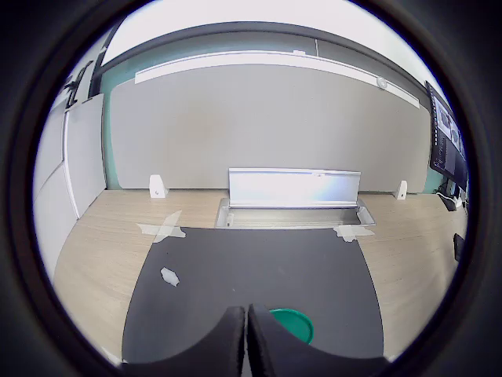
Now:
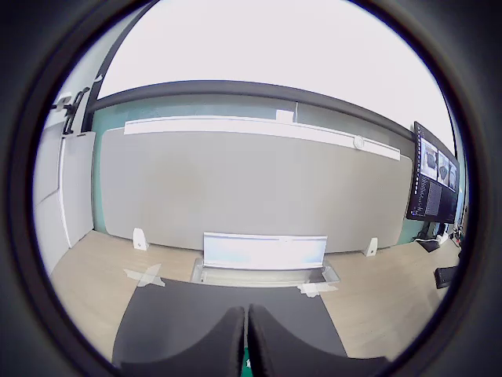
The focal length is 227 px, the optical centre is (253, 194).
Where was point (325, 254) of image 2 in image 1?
[359, 193]
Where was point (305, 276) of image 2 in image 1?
[340, 215]
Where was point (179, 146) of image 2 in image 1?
[196, 83]
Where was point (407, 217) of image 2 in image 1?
[430, 166]
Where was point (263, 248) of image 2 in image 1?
[294, 183]
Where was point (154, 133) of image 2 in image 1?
[168, 75]
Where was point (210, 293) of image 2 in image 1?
[237, 239]
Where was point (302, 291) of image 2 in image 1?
[338, 234]
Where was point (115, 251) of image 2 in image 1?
[130, 206]
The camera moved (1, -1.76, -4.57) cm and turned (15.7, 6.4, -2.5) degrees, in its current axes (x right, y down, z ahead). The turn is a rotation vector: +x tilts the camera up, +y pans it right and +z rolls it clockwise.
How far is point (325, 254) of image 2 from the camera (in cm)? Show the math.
Same point in image 1: (359, 193)
Lens distortion: too large to triangulate
Depth by eye: about 59.2 cm
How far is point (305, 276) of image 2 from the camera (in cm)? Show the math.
Same point in image 1: (340, 215)
Lens distortion: too large to triangulate
Depth by eye: about 50.6 cm
